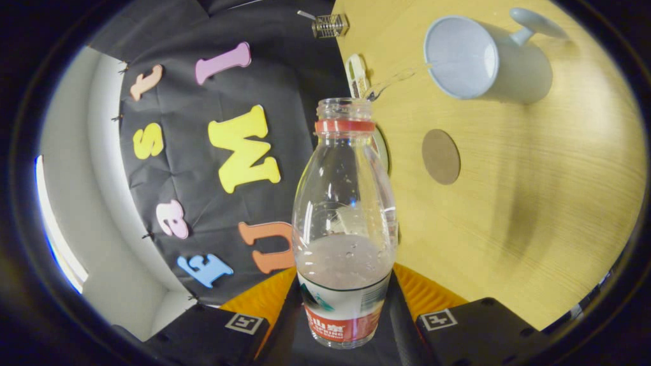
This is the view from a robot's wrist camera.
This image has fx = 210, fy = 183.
The real-world distance between the bottle at x=345, y=225 and the round brown coaster at x=440, y=156 is approximately 29.2 cm.
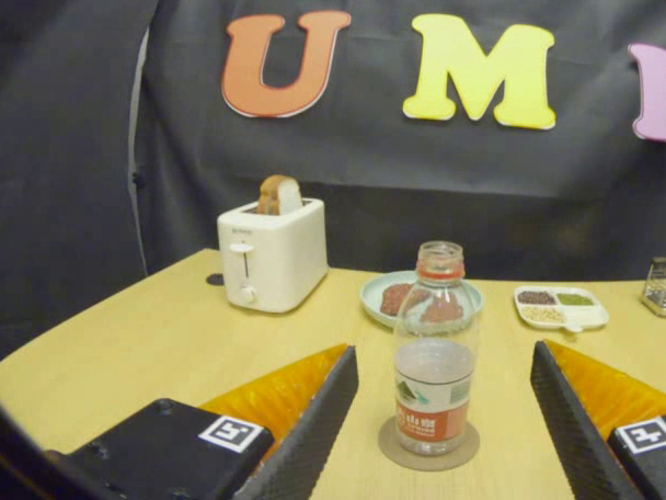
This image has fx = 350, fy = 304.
The real-world distance between the surface at x=512, y=269 and the pale blue plate at x=376, y=288 is approximately 35.1 cm.
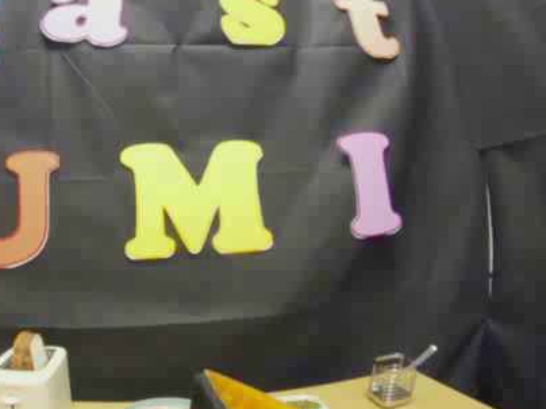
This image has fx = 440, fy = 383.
The real-world distance between the white toaster at x=26, y=394 and the surface at x=106, y=222 is approximately 48.6 cm.
